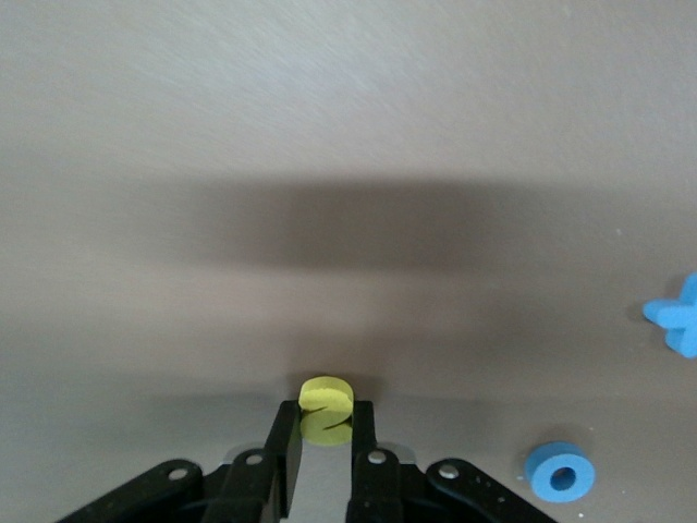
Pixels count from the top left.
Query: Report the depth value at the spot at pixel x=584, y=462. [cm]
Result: 16.7
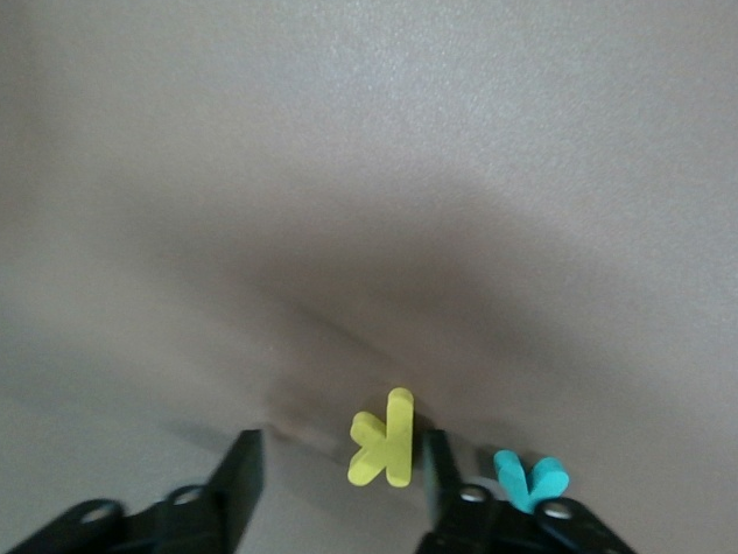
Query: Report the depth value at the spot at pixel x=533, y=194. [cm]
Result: 13.3
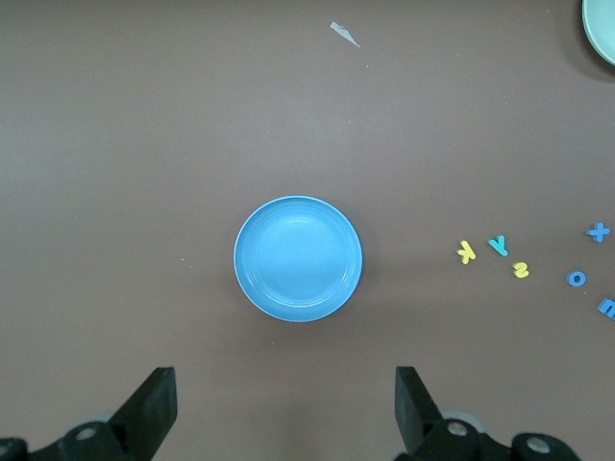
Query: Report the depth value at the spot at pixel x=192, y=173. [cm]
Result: 58.7
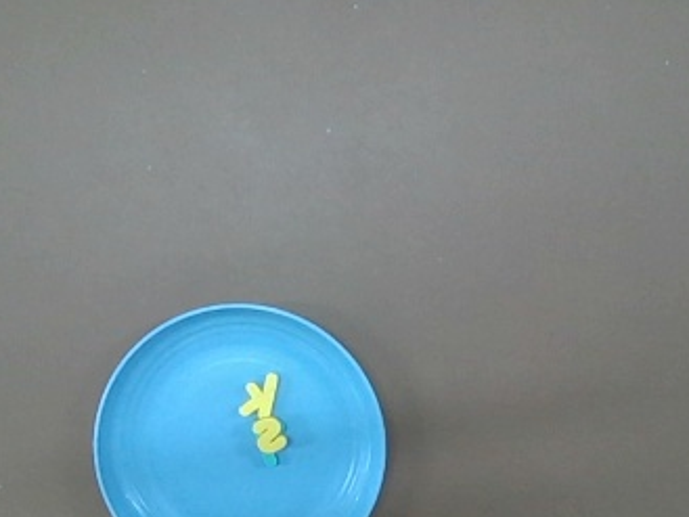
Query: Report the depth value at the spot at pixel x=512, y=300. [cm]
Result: 56.9
